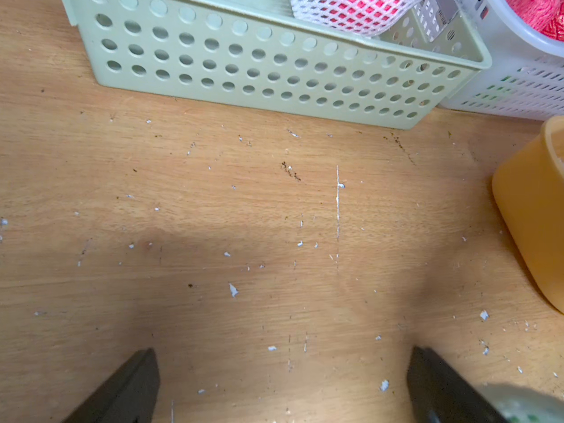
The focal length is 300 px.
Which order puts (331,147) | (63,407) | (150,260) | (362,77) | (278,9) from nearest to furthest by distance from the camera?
(63,407)
(150,260)
(362,77)
(331,147)
(278,9)

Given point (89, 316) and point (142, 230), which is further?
point (142, 230)

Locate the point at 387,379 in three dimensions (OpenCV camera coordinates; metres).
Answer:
(0.066, 0.097, 0.193)

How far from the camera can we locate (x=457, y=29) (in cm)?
24.3

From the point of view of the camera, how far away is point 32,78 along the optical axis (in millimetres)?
194

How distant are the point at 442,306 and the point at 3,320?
0.871ft

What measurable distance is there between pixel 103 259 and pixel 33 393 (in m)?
0.061

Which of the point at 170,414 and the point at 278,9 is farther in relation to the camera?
the point at 278,9

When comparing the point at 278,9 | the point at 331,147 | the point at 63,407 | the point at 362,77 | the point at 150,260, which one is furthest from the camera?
the point at 278,9

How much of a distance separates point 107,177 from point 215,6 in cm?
11.5

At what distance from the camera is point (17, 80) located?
19.0 cm

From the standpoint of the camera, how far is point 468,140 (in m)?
0.314

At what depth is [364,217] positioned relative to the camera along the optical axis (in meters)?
0.235

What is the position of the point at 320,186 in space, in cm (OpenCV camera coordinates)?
(3.0, -1.8, 23.3)

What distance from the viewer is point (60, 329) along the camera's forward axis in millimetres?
151

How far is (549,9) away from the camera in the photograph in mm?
355

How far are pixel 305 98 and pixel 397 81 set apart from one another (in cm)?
6.9

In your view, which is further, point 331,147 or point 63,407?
point 331,147

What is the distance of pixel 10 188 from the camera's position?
0.547 ft

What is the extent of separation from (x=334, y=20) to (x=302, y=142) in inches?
4.84

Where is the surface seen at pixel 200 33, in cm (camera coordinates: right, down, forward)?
(-4.8, -9.9, 17.1)

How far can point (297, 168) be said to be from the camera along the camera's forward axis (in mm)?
233

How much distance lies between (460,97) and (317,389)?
0.275m
